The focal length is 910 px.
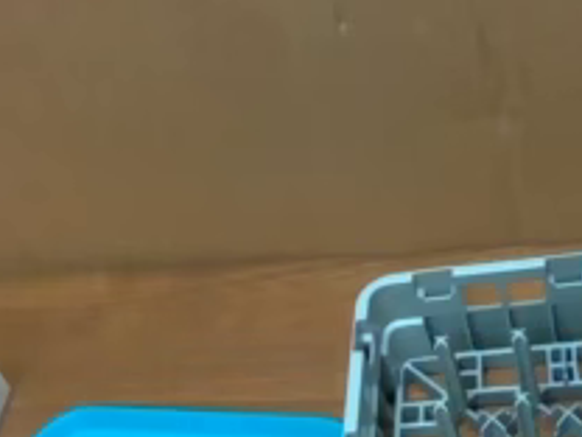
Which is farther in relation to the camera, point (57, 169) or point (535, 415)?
point (57, 169)

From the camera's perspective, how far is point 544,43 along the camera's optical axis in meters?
0.65

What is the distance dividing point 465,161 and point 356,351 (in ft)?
0.68

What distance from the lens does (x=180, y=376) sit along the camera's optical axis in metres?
0.80

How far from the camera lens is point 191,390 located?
785 millimetres

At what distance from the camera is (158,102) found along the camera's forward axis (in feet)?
2.55

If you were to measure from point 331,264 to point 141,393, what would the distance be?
0.681 ft

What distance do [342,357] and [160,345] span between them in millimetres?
180

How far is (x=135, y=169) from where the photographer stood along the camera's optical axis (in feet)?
2.75

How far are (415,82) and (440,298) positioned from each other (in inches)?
6.57

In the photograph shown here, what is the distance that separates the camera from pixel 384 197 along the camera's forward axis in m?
0.79

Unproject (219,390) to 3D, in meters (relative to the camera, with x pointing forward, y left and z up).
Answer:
(0.775, 0.060, -0.148)

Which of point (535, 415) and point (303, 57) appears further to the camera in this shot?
point (303, 57)

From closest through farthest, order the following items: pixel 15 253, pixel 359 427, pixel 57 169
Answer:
pixel 359 427, pixel 57 169, pixel 15 253

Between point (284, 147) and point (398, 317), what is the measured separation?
0.630ft

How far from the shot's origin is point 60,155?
853 mm

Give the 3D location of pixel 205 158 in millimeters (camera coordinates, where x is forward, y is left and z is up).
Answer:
(809, 73, 51)

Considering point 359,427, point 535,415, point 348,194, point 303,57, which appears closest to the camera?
point 359,427

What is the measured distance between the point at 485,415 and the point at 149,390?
0.30 metres

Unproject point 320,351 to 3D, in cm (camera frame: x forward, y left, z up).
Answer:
(77.2, -2.6, -11.4)

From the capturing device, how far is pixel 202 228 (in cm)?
87.2

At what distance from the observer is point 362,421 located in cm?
59.0

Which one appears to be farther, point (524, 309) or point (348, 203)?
point (348, 203)
